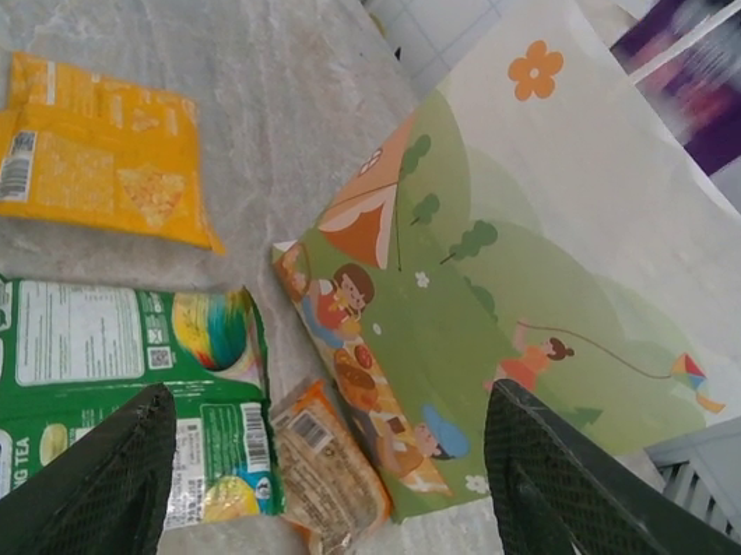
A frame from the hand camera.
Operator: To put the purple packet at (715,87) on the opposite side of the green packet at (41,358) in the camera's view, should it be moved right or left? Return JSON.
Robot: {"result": "left"}
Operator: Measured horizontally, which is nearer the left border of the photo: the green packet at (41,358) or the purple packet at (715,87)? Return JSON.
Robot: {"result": "the green packet"}
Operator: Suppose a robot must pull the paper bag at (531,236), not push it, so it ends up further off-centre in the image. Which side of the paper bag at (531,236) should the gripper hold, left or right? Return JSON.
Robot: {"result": "right"}
